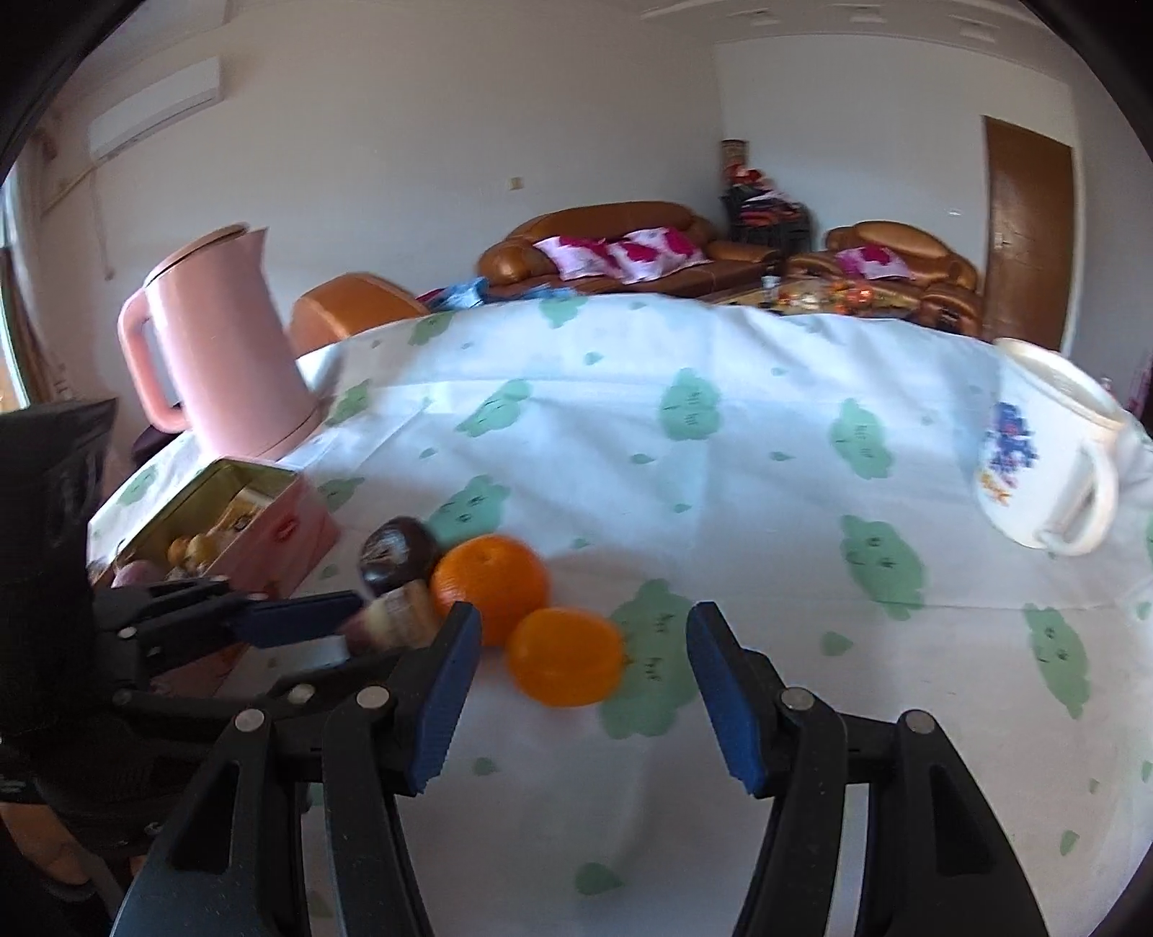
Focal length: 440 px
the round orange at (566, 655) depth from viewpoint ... 13.6cm
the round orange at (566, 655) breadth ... 4.0cm
